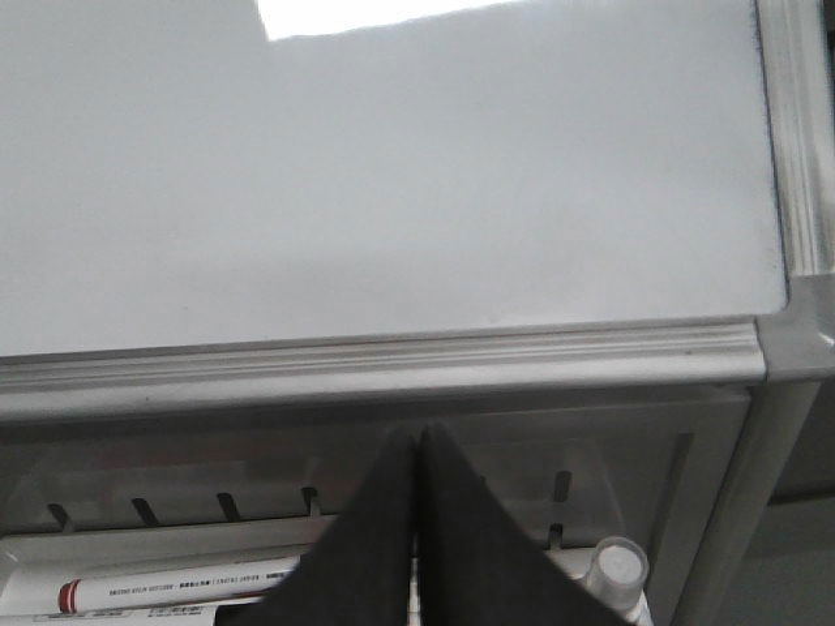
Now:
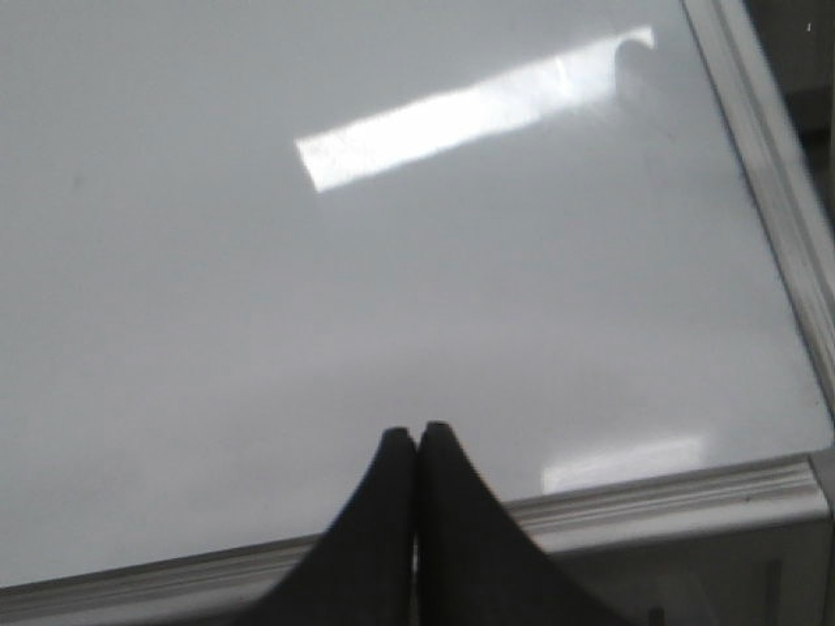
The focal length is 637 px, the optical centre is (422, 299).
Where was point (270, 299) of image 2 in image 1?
[204, 76]
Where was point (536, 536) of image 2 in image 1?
[468, 367]
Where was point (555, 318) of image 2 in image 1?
[526, 145]
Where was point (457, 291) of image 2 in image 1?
[423, 100]
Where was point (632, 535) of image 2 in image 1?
[567, 375]
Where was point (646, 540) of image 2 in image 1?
[580, 381]
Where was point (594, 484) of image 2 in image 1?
[537, 323]
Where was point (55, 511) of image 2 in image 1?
out of view
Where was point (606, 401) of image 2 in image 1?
[564, 240]
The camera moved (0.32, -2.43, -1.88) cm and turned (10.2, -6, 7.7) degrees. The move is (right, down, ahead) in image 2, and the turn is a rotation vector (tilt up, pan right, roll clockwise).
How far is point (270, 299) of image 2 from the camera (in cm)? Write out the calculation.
In image 1: (204, 76)
Lens distortion: small
Corrected for the turn = (204, 76) rotated by (-10.2, 6, -7.7) degrees = (265, 226)
Parallax in y = 226 - 299 = -73 px
Pixels from centre = 226 - 299 = -73 px
Depth = (focal length * move down - pixels from centre * move ahead) / parallax = (637 * (-2.43) - (-73) * (-1.88)) / (-73) = (-1547.91 - 137.24) / (-73) = -1685.15 / (-73) = 23.1 cm
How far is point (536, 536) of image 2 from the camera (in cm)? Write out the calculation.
In image 1: (468, 367)
Lens distortion: small
Corrected for the turn = (468, 367) rotated by (-10.2, 6, -7.7) degrees = (556, 475)
Parallax in y = 475 - 536 = -61 px
Pixels from centre = 475 - 299 = 176 px
Depth = (focal length * move down - pixels from centre * move ahead) / parallax = (637 * (-2.43) - 176 * (-1.88)) / (-61) = (-1547.91 - (-330.88)) / (-61) = -1217.03 / (-61) = 20.0 cm
